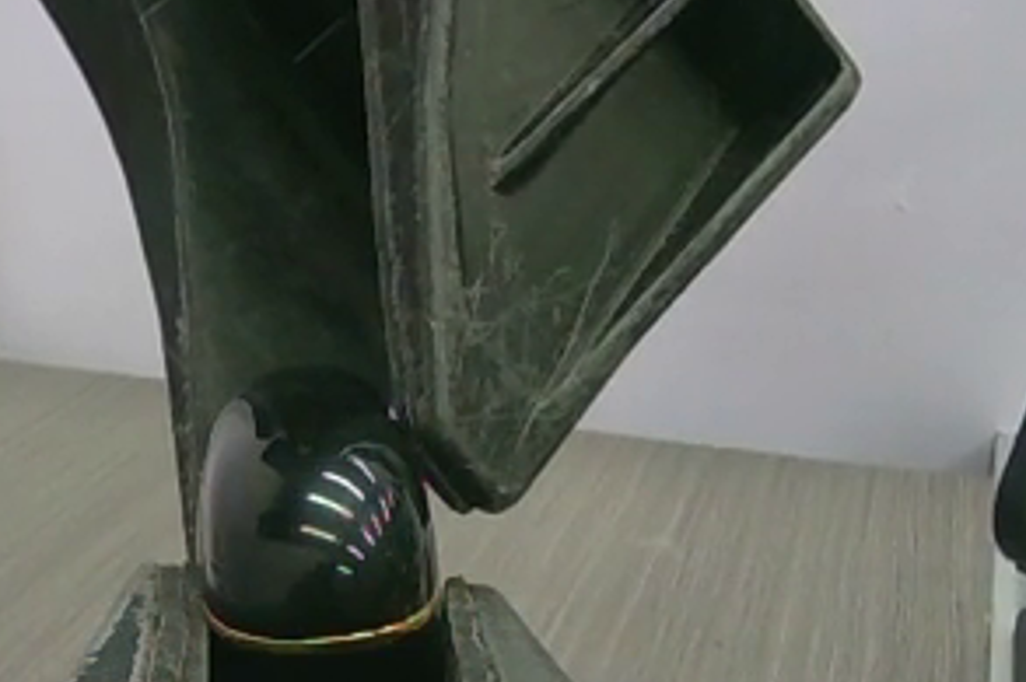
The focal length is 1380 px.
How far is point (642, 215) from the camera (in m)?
0.16
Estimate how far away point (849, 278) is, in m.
0.77
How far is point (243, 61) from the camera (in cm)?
18.8
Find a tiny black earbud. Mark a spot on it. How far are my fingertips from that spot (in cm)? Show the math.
Where the fingertips would meet: pixel (336, 610), depth ≈ 14.9 cm
Tiny black earbud: pixel (330, 652), depth ≈ 12.0 cm
Forward = object depth - fingertip depth = 12.0 - 14.9 = -2.9 cm
Right of the fingertips ≈ 0.0 cm
Down from the fingertips ≈ 0.0 cm
Distance = √(forward² + right² + down²) = √((-2.9)² + 0.0² + 0.0²) = 2.9 cm
